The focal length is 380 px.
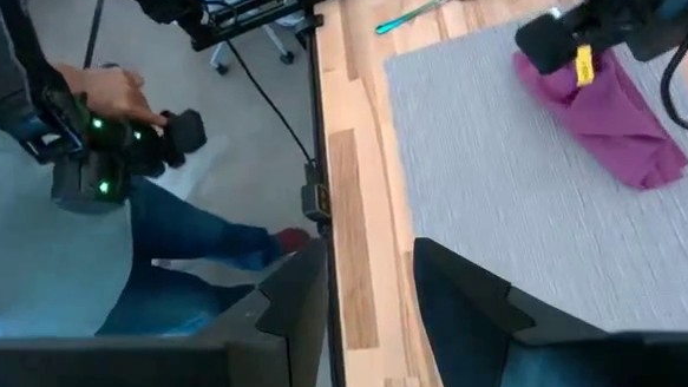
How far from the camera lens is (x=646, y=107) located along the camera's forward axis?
47.7cm

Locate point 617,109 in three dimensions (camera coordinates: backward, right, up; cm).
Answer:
(-48.9, 34.9, 10.7)

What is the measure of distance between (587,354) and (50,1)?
4.17 m

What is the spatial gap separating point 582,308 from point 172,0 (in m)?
0.83

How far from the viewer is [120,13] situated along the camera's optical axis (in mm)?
2684

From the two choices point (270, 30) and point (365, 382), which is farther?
point (270, 30)

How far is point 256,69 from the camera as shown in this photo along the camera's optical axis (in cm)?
199.4

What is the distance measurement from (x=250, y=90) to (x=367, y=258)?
1633mm

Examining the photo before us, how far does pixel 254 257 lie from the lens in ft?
4.53

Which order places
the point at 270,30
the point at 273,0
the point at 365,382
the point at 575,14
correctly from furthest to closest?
1. the point at 270,30
2. the point at 273,0
3. the point at 365,382
4. the point at 575,14

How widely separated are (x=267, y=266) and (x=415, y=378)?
1.10 metres

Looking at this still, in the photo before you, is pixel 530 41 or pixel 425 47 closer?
pixel 530 41

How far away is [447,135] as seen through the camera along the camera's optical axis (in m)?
0.57

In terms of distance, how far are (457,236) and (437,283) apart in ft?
1.47

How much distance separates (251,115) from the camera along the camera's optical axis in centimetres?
190.8

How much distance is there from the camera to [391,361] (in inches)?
19.36

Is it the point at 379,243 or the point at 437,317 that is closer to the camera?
the point at 437,317

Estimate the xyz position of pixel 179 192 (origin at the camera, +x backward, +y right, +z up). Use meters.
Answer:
(-1.901, -0.822, 0.003)

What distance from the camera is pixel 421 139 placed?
0.58m

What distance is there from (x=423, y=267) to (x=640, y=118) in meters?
0.52

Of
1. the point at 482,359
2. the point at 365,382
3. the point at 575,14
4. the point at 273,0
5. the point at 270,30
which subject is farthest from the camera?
the point at 270,30

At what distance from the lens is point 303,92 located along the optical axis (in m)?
1.82

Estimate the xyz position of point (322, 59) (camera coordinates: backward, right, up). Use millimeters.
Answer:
(-704, -39, 247)
